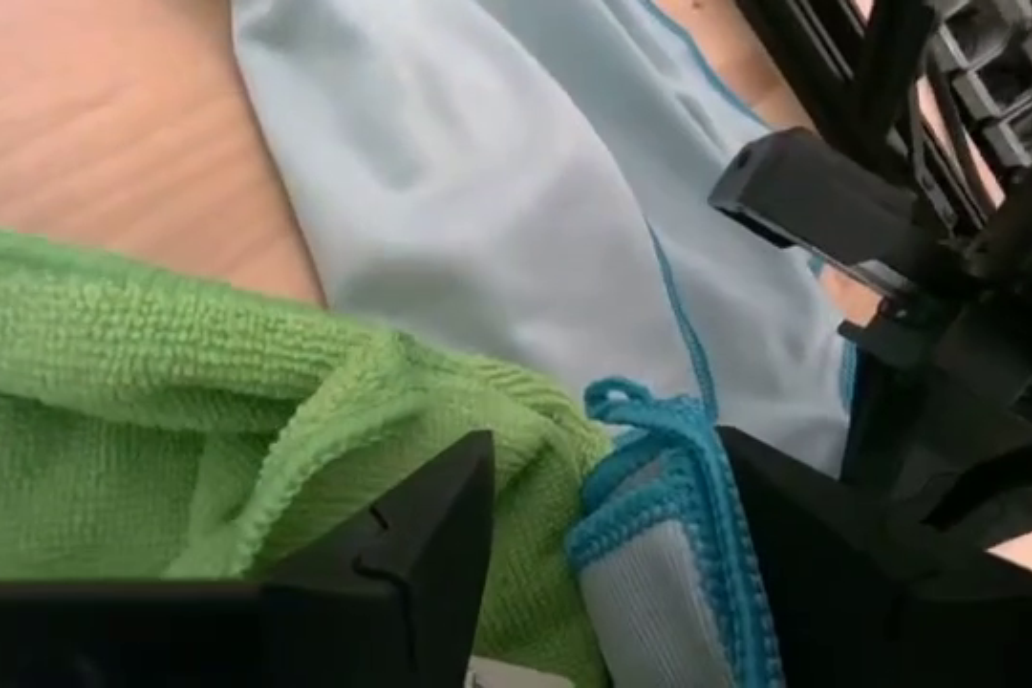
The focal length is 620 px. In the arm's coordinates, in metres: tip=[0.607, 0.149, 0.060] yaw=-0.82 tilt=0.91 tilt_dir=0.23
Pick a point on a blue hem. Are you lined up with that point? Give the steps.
Blue hem: at (711, 516)
Where the gripper would land if lowered vertically: (568, 462)
Offset right in the image ≈ 0.008 m
Offset up in the image ≈ -0.012 m
Image right, in the arm's axes = (cos(yaw), sin(yaw)) = (cos(-0.82), sin(-0.82)) = (0.682, -0.731)
Image up, in the arm's axes = (-sin(yaw), cos(yaw)) = (0.731, 0.682)
Move = offset right × image right + offset up × image up = 0.008 × (0.682, -0.731) + (-0.012) × (0.731, 0.682) = (-0.003, -0.014) m
Target = tip + move = (0.607, 0.149) + (-0.003, -0.014) = (0.604, 0.135) m
Length of the move = √((-0.003)² + (-0.014)²) = 0.014 m
Lined up (within 0.02 m)? 0.014 < 0.02, so yes
